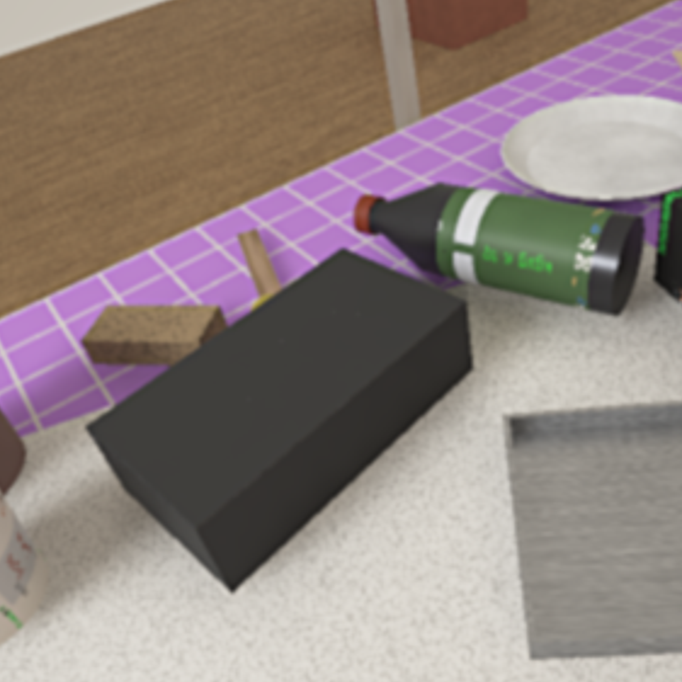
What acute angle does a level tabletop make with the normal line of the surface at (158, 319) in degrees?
Around 90°
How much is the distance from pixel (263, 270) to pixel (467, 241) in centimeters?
Around 16.9 cm
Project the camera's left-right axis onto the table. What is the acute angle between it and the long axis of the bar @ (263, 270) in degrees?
Around 73°
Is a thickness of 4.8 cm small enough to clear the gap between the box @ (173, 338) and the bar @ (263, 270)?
No
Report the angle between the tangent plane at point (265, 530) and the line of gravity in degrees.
Around 0°
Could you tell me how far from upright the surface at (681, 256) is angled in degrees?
Around 0°
